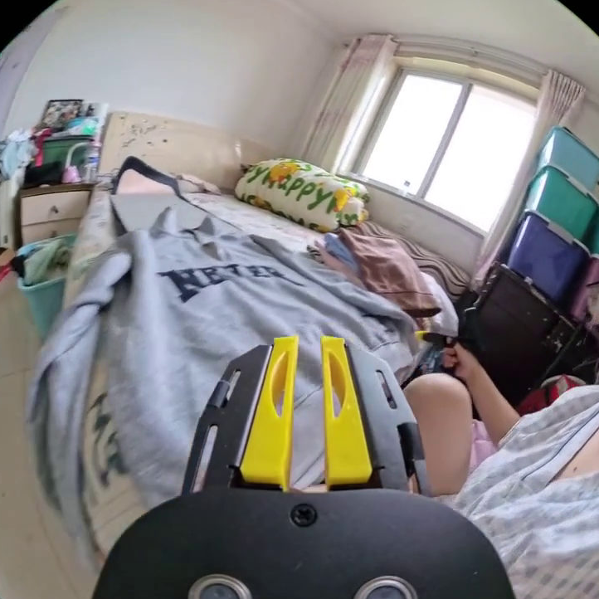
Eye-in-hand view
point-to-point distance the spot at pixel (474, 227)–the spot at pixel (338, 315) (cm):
171.2
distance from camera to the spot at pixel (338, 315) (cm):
47.8
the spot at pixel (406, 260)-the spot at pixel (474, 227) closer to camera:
spot at pixel (406, 260)
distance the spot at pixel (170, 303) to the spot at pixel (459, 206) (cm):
217.8
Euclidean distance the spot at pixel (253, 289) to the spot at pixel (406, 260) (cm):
63.7
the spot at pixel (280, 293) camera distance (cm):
50.5
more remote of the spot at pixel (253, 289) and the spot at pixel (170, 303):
spot at pixel (253, 289)
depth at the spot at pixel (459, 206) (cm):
163.5
